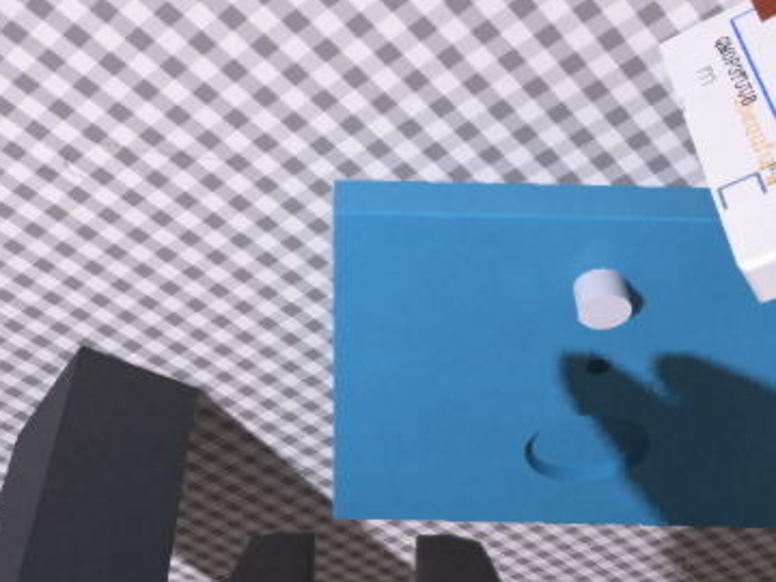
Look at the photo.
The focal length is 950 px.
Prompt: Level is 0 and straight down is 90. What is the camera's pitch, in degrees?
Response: 42

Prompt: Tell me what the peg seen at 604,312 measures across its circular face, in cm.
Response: 1

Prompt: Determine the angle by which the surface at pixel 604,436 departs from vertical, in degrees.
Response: 90

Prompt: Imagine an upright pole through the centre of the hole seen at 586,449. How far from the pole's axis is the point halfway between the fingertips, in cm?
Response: 13

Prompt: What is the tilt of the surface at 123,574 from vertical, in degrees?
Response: 0

